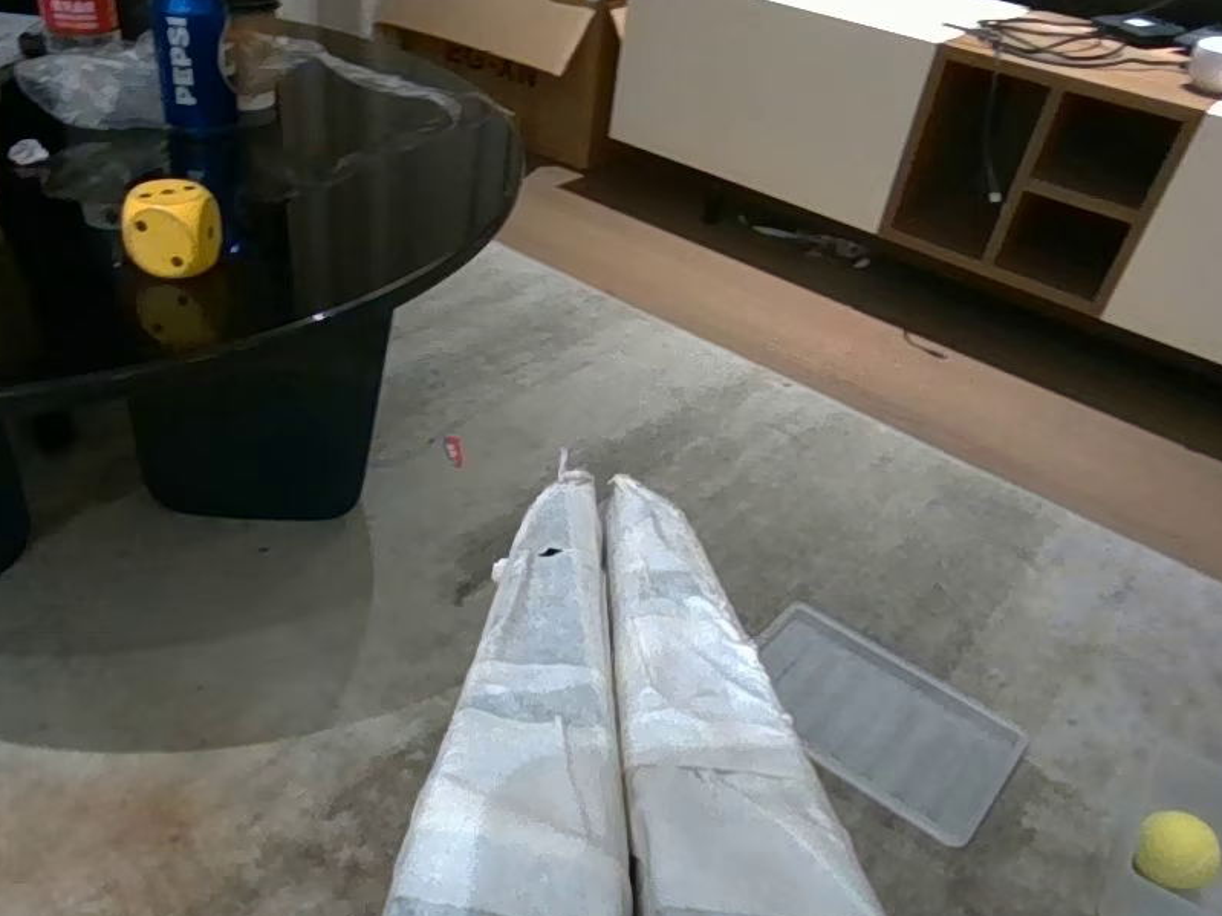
### So how far away from us is the yellow die near (173, 230) in this picture, in centimetres?
~63.3 cm.

### the yellow die near (173, 230) how wide
I need it in centimetres.
~6.2 cm.

### So how far away from us is the grey rug near (45, 823) in this picture, in centimetres?
~83.0 cm.

### What distance is there between the grey rug near (45, 823) and the yellow die near (173, 230), in centimetres?
~50.6 cm.

